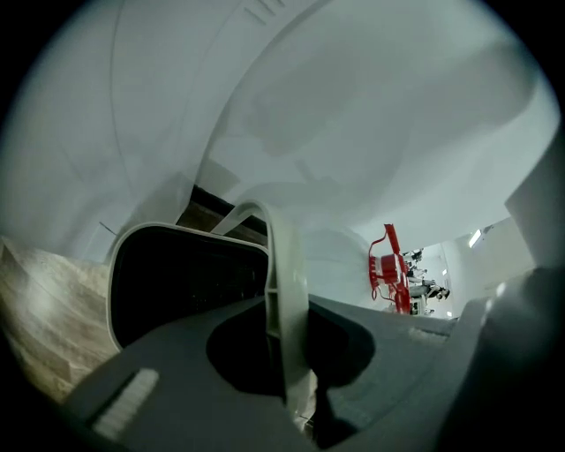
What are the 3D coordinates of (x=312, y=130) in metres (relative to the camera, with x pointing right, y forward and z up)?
(0.050, 0.209, 0.179)

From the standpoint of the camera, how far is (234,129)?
0.22 meters

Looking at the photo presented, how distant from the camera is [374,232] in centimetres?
47.5

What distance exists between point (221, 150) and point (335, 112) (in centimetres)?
24.4

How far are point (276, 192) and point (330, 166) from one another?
0.16 m

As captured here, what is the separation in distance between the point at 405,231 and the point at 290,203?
495mm

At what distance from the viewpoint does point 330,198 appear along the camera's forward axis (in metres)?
0.35

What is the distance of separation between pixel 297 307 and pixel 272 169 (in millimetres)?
292

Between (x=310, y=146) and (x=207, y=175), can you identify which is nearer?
(x=310, y=146)

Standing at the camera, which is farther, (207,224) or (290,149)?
(207,224)

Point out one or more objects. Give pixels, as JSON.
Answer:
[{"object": "single white handle", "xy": [287, 290]}]

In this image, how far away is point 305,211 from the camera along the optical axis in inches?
16.62

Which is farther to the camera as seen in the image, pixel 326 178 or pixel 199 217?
pixel 199 217

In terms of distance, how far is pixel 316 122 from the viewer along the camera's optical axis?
0.20 meters

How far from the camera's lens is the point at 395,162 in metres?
0.23

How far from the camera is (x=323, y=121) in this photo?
0.628 feet

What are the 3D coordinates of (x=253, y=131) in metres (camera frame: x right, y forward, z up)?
(-0.059, 0.221, 0.186)

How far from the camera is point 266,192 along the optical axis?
370mm
